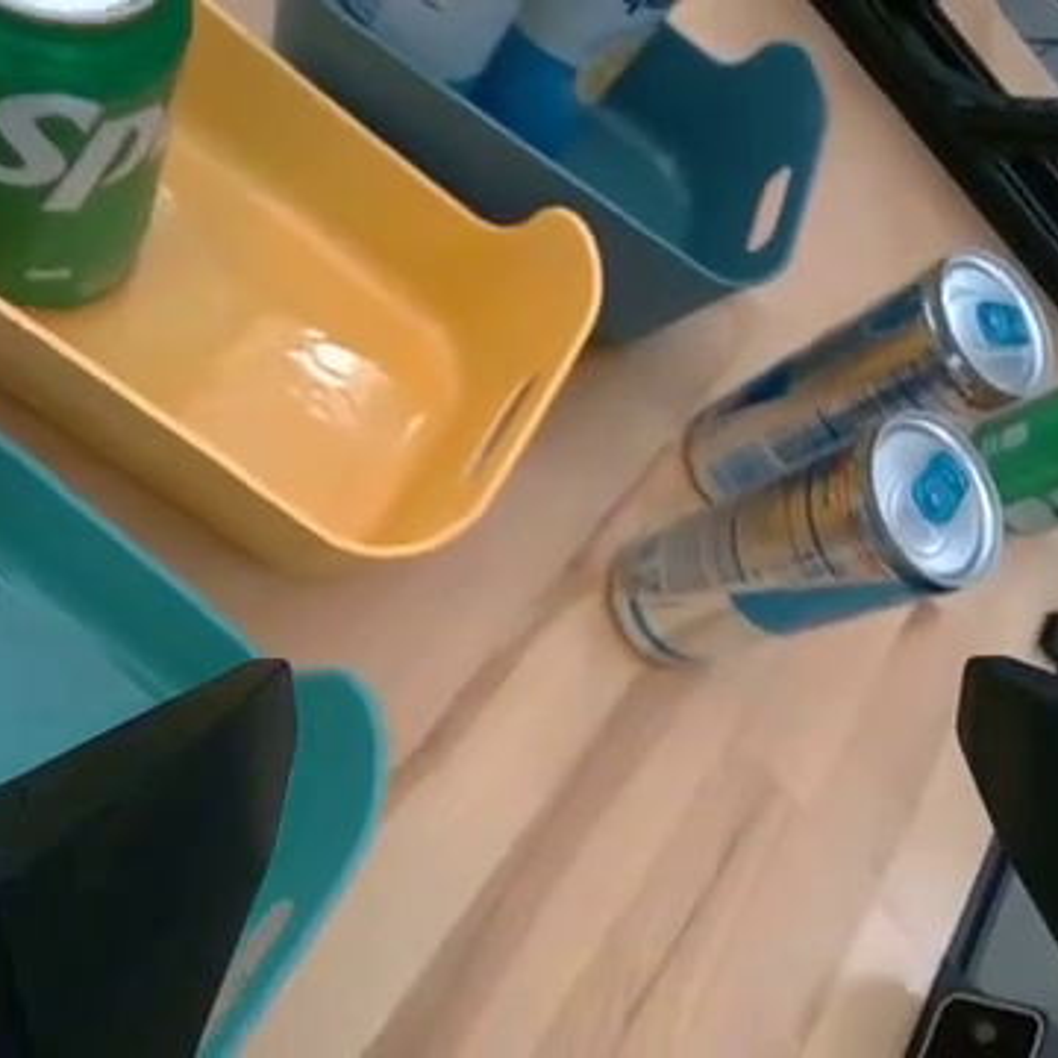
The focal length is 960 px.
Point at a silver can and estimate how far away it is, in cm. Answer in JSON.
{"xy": [944, 351], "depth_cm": 30.1}
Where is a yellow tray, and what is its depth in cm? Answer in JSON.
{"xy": [324, 362], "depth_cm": 34.2}
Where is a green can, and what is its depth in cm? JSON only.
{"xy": [30, 77], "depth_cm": 20.6}
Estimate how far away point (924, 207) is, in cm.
55.5
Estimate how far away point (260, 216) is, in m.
0.344
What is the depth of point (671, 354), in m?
0.428
